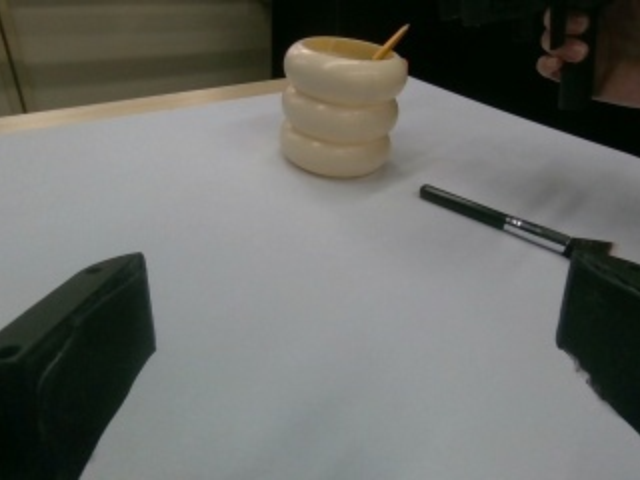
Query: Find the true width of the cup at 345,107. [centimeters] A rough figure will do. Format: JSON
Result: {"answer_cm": 10}
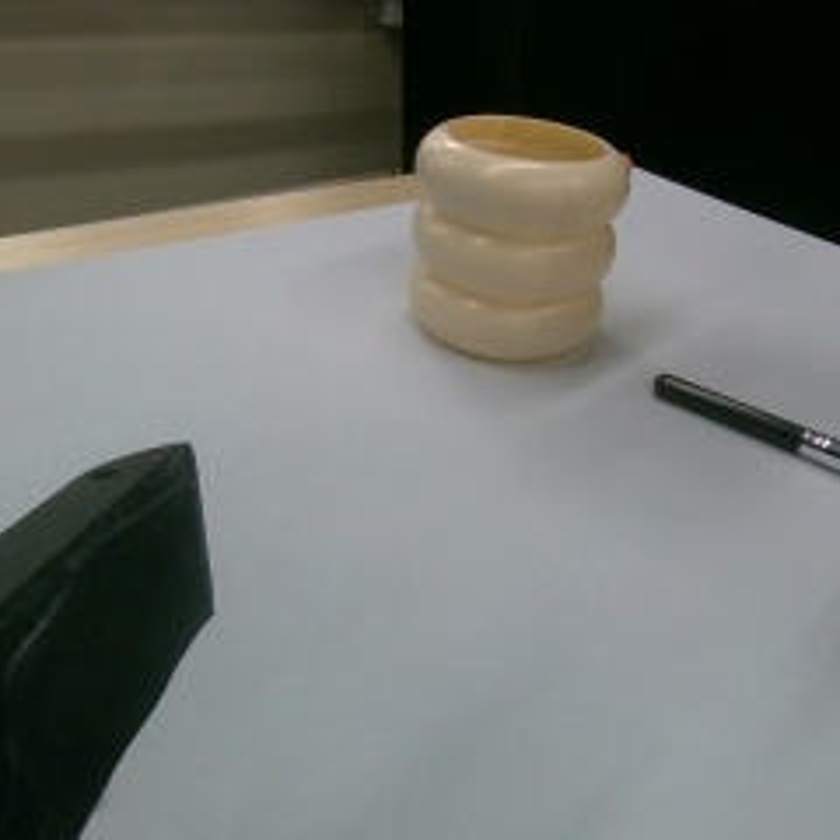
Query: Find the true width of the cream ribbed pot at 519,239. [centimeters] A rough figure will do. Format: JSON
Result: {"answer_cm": 10}
